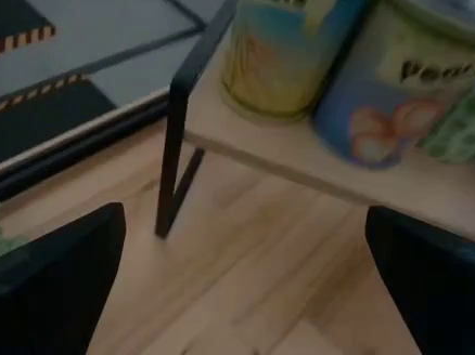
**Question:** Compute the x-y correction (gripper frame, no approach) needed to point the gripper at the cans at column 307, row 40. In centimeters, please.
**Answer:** 3.1 right and 5.3 up

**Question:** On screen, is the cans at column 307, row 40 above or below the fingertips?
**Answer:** above

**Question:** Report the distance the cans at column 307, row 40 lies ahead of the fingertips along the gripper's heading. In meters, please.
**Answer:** 0.084

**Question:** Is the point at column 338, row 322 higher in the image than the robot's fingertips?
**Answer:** no

